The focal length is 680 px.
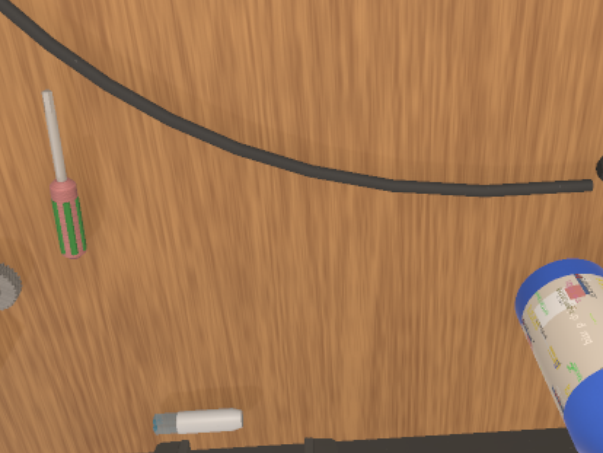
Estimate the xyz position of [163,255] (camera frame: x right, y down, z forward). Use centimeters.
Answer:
(-7.7, 1.6, 38.3)

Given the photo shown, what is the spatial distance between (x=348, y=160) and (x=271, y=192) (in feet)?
0.147

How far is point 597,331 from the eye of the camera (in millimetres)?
334

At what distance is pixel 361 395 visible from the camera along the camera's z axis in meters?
0.440

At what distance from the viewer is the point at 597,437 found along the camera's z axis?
0.306 meters

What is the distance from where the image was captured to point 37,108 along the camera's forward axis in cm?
33.7

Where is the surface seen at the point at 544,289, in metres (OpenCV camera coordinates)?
(0.135, 0.035, 0.376)

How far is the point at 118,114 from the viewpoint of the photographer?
0.339m

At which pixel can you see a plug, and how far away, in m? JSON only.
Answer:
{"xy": [198, 421], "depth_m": 0.435}

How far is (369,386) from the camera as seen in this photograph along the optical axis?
0.437 meters

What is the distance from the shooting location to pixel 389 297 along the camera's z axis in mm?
400

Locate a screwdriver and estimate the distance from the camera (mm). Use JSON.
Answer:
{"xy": [63, 191], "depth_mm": 346}

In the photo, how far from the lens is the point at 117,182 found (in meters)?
0.359
